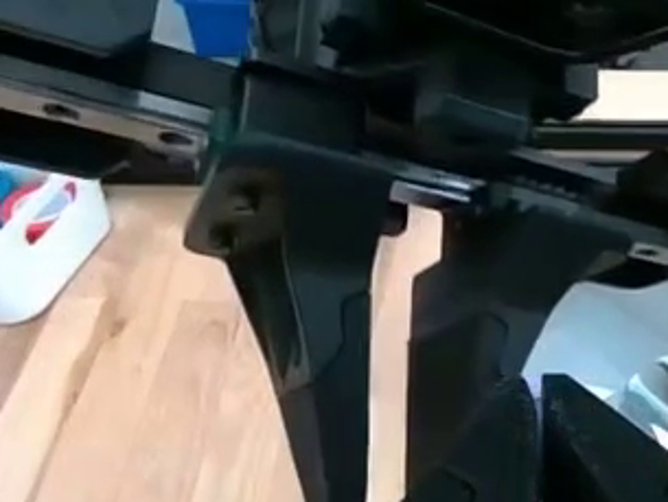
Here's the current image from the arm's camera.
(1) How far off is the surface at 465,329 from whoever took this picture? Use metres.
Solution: The surface at 465,329 sits 0.150 metres from the camera.
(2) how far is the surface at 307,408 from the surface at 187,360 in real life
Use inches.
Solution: A string stretched from the surface at 187,360 to the surface at 307,408 would measure 15.2 inches.
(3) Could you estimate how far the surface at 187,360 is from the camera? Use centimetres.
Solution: The camera sees the surface at 187,360 at a depth of 50.7 centimetres.
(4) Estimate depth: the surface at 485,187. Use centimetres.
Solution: Seen from the camera, the surface at 485,187 lies at a depth of 15.9 centimetres.
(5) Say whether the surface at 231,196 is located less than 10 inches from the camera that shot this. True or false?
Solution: True.
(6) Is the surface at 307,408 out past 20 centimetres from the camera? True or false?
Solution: False.
